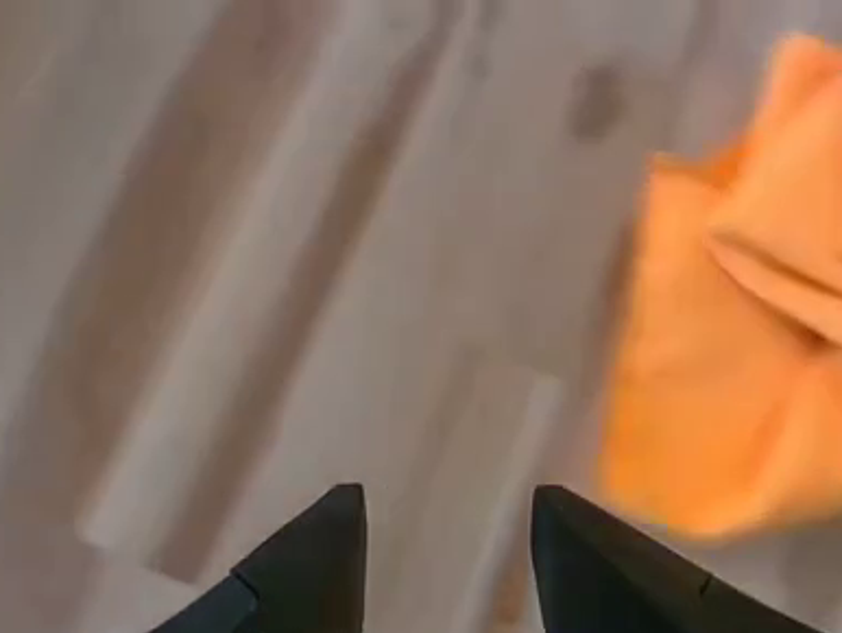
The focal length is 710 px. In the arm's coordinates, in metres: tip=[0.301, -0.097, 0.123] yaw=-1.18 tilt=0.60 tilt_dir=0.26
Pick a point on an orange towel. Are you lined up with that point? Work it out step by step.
Orange towel: at (827, 361)
Going straight down, the gripper lands at: (391, 552)
Gap right in the image ≈ 0.135 m
Gap up in the image ≈ 0.057 m
Image right, in the arm's axes = (cos(yaw), sin(yaw)) = (cos(-1.18), sin(-1.18)) = (0.381, -0.925)
Image up, in the arm's axes = (-sin(yaw), cos(yaw)) = (0.925, 0.381)
Move = gap right × image right + gap up × image up = 0.135 × (0.381, -0.925) + 0.057 × (0.925, 0.381) = (0.104, -0.103) m
Target = tip + move = (0.301, -0.097) + (0.104, -0.103) = (0.405, -0.200) m
Length of the move = √(0.104² + (-0.103)²) = 0.146 m
Lined up (within 0.02 m)? 0.146 ≥ 0.02, so no
